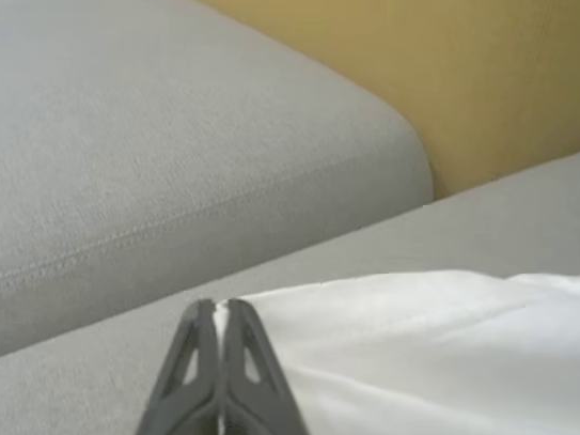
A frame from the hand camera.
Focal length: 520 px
Query: I want to know how far pixel (541, 26) is from the camera.
[1] 21 inches [2] 12 inches [3] 35 inches
Result: 1
Query: Find out if pixel (225, 169) is farther than 8.4 inches from the camera
[1] Yes [2] No
Result: 1
Query: Range to pixel (491, 154)?
[1] 24 inches [2] 38 inches
Result: 1
Query: camera to pixel (230, 174) distance pls
[1] 19 inches [2] 10 inches
Result: 1
